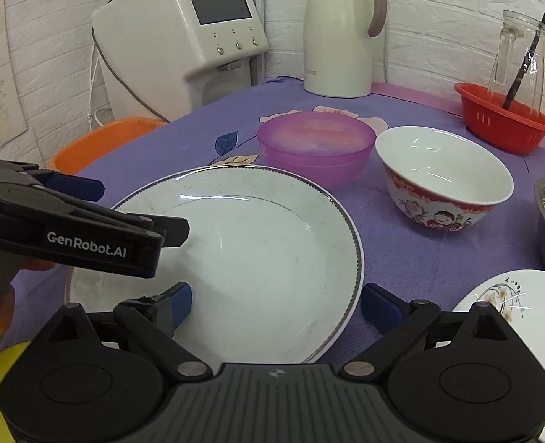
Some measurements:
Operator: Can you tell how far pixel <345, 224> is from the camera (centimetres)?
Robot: I'd estimate 14.8 cm.
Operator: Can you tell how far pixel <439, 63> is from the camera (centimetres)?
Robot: I'd estimate 41.0 cm.
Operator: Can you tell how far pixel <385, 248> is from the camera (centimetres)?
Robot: I'd estimate 18.1 cm.
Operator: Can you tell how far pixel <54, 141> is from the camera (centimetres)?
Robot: I'd estimate 65.5 cm.
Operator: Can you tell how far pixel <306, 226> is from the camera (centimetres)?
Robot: I'd estimate 16.7 cm.
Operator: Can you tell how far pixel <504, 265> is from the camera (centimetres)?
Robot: I'd estimate 15.6 cm.
